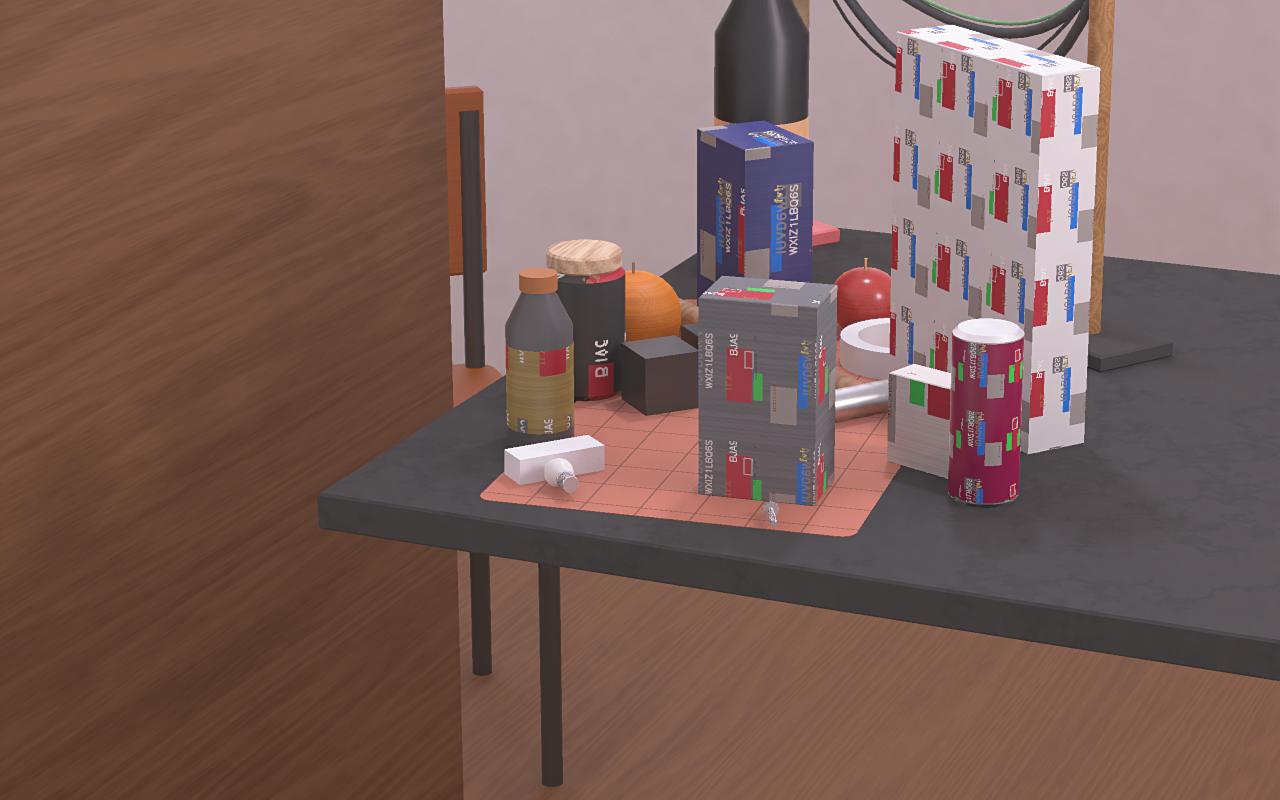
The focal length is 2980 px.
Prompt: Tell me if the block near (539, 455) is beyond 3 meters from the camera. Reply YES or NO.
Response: NO

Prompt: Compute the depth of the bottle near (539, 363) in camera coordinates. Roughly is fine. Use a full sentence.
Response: In this image, the depth of the bottle near (539, 363) is roughly 2.3 meters.

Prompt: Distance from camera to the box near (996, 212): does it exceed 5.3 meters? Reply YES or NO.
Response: NO

